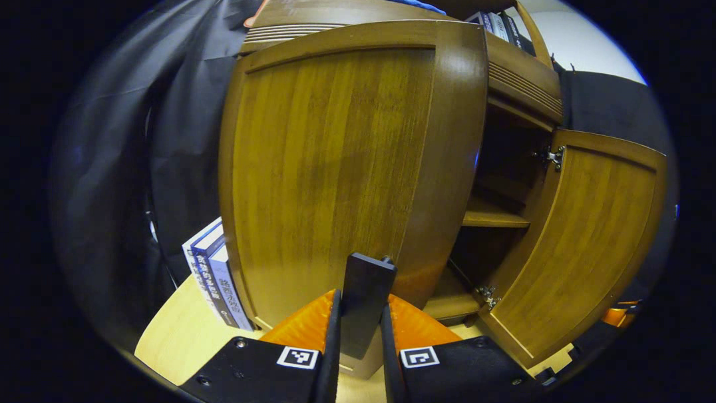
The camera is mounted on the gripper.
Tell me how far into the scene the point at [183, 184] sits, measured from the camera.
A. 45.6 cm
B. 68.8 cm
A.
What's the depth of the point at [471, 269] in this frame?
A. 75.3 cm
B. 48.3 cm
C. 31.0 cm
B.
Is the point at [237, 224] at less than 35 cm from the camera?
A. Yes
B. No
A.
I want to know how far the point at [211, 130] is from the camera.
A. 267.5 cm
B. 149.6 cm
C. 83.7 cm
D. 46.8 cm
D.
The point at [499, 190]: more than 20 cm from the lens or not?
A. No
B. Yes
B.
